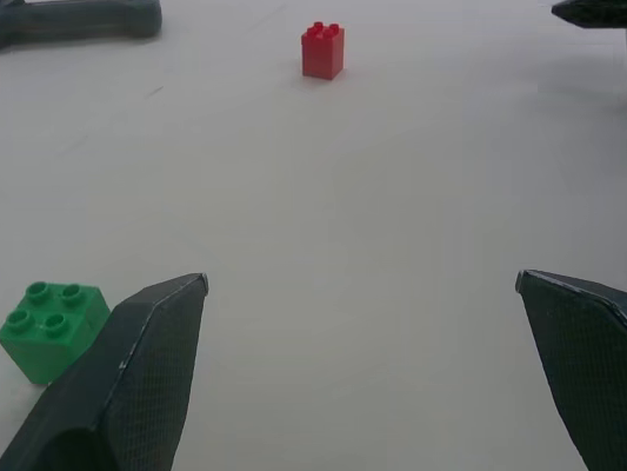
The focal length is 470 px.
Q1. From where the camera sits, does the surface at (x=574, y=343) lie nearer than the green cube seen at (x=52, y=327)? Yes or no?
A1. Yes

